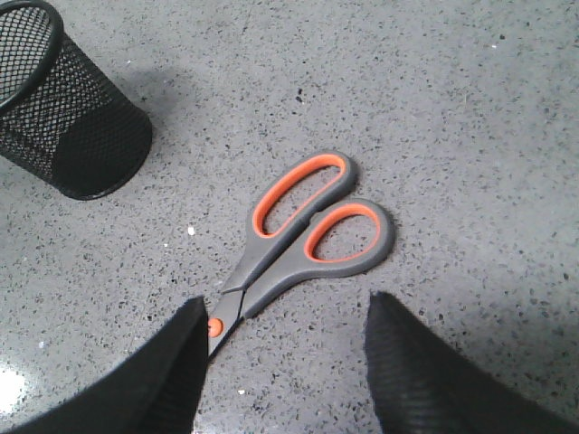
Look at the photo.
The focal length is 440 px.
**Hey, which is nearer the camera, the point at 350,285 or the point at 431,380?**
the point at 431,380

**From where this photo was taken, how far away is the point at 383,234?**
about 22.6 centimetres

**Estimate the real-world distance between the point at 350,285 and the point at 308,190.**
about 6.4 centimetres

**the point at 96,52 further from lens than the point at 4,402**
yes

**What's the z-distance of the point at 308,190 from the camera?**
about 26.5 centimetres

